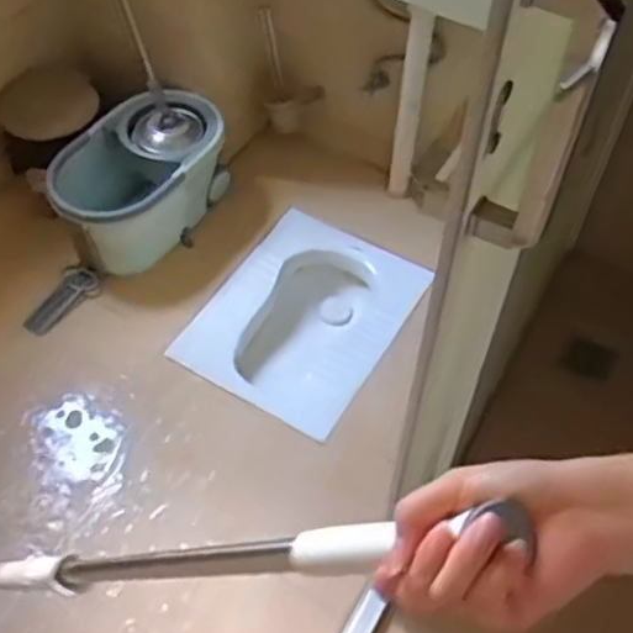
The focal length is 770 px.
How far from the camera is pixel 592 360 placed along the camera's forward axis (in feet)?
5.628

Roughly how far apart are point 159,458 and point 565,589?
122.3cm

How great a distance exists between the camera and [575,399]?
1.757 m

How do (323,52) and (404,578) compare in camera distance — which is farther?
(323,52)

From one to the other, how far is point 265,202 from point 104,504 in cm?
80.9

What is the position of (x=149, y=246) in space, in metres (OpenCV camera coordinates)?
(-0.386, -0.168, 1.806)

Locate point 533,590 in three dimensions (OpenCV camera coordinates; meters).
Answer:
(0.106, 0.132, 0.385)

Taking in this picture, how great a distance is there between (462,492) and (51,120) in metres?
1.585

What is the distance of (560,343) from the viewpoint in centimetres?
170.7

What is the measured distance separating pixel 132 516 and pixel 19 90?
94.7cm

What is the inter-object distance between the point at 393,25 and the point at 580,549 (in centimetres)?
141.9

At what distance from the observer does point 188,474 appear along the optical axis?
151.5 centimetres

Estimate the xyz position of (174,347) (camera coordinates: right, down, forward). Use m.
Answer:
(-0.292, 0.059, 1.620)

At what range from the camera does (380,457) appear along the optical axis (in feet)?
5.062

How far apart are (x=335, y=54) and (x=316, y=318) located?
1.995 ft

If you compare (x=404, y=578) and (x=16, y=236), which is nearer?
(x=404, y=578)

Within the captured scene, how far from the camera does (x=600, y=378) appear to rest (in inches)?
68.17

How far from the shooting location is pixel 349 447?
60.90 inches

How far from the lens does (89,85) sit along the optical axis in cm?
178.7

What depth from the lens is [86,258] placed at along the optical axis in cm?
177.0
